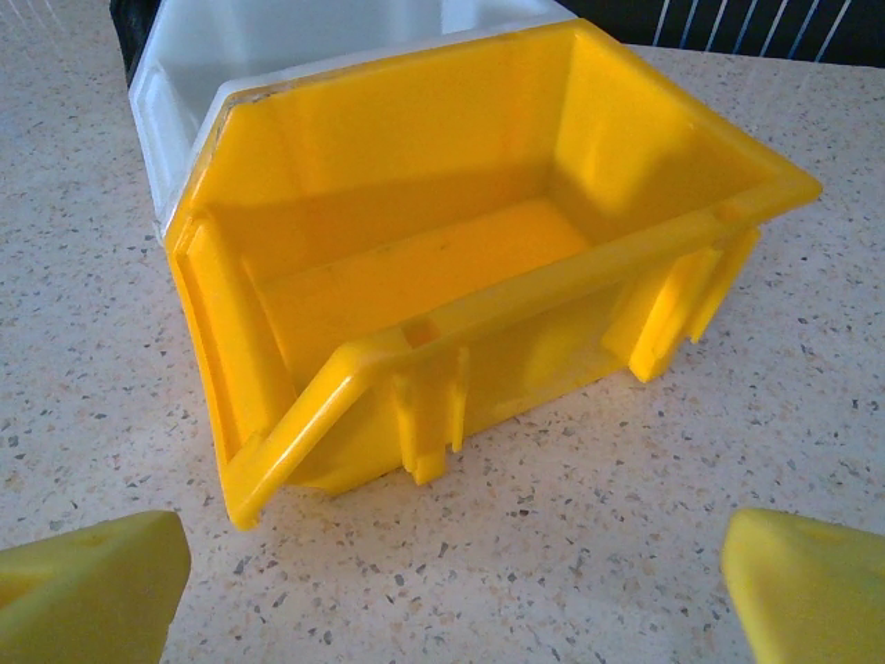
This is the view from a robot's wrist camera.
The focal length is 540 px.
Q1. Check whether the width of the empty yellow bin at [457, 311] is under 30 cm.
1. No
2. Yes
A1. 2. Yes

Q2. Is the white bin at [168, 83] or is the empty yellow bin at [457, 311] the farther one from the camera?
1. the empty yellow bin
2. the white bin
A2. 2. the white bin

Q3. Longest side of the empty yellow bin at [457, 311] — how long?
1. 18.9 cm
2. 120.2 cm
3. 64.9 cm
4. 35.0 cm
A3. 1. 18.9 cm

